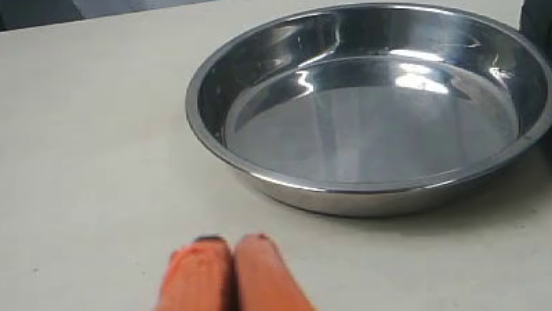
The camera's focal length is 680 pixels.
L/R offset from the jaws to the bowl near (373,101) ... right 11 cm
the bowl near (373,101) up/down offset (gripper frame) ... down 10 cm
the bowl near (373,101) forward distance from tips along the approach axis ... 36 cm
